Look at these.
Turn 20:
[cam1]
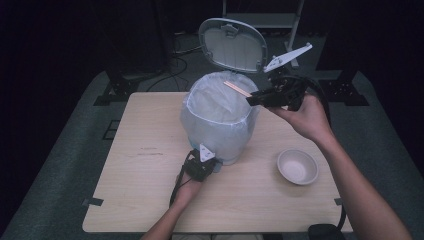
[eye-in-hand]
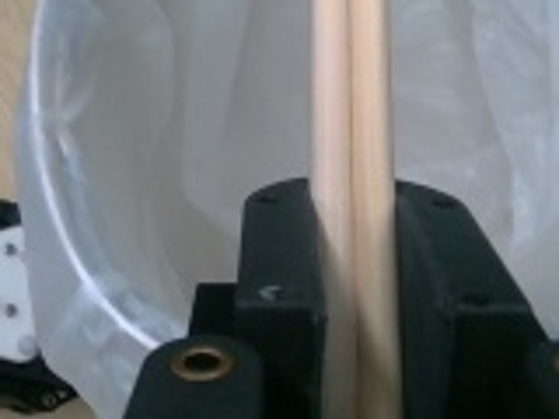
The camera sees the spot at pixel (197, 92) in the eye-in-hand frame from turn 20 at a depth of 0.290 meters.
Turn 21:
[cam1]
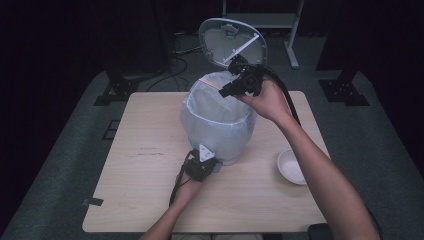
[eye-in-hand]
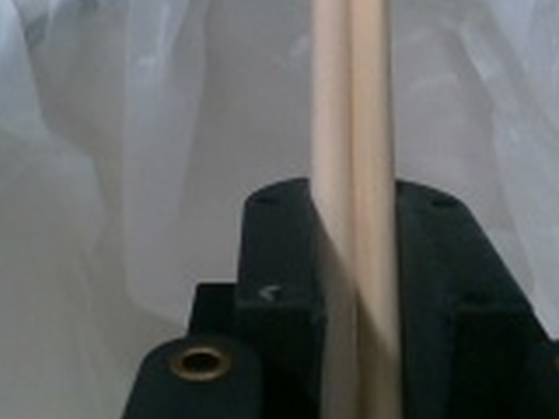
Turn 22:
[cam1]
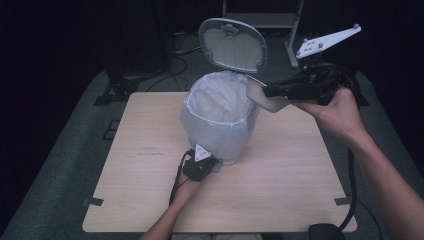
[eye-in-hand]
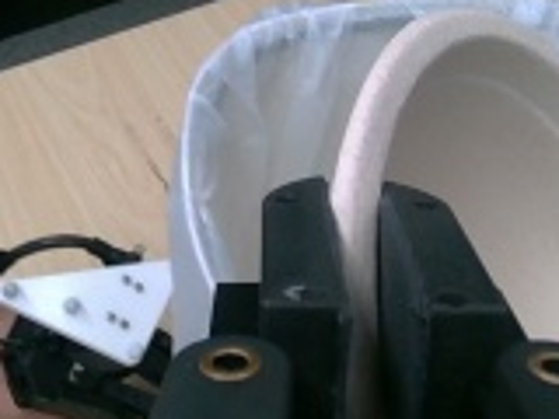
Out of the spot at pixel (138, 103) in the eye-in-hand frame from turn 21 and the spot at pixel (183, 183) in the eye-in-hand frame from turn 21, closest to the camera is the spot at pixel (138, 103) in the eye-in-hand frame from turn 21.
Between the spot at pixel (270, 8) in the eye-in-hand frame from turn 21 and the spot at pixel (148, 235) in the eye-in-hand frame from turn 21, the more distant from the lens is the spot at pixel (148, 235) in the eye-in-hand frame from turn 21.
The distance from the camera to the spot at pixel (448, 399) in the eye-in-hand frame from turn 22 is 0.077 meters.
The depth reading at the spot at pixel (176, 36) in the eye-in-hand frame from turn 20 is 0.267 meters.
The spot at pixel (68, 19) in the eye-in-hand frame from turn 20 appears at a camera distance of 0.208 meters.
